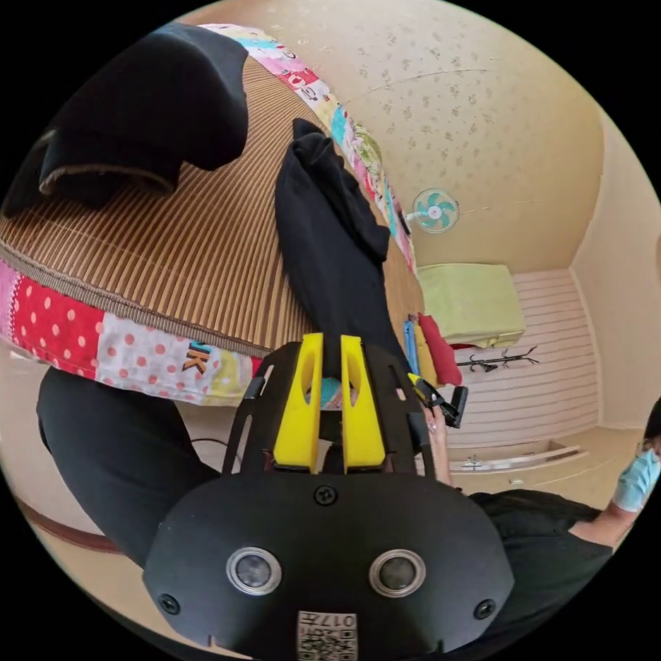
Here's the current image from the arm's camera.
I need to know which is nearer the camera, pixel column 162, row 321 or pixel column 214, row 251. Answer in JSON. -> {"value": "pixel column 162, row 321"}
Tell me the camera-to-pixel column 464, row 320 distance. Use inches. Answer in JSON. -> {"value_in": 79.8}
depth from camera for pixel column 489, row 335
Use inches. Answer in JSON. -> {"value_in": 74.8}
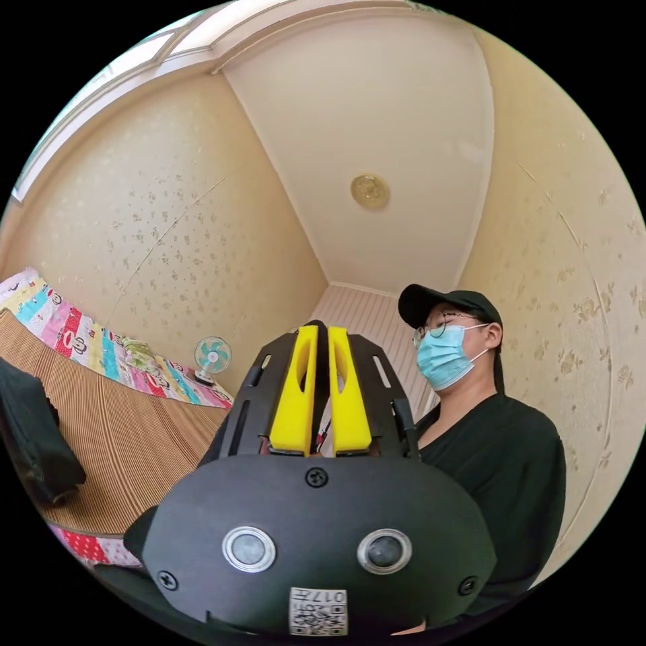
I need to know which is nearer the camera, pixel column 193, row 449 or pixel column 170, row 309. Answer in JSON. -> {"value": "pixel column 193, row 449"}
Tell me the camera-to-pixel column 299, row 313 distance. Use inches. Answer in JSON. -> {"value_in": 121.1}
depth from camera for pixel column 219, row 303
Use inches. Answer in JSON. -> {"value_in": 77.3}
